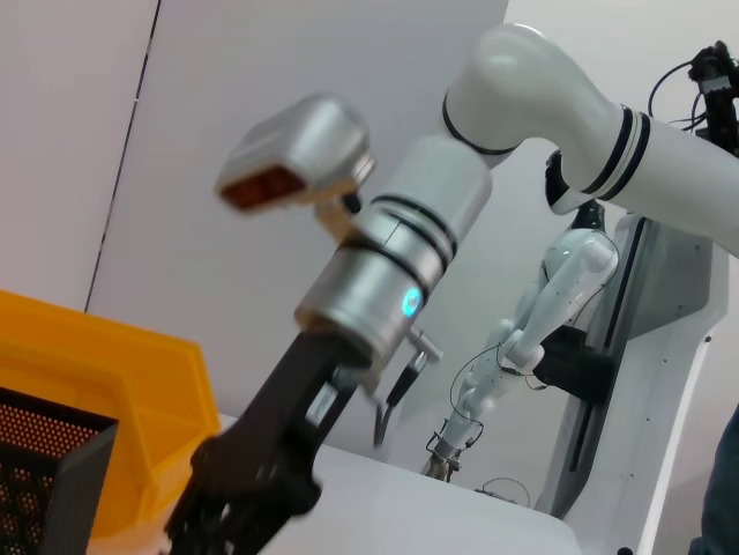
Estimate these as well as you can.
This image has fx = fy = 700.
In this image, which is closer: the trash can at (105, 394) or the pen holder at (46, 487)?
pen holder
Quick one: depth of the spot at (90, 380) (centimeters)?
43.6
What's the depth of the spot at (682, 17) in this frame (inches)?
89.5
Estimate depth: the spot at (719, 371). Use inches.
101.7
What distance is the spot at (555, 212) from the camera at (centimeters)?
203.8
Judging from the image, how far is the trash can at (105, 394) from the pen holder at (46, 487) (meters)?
0.129
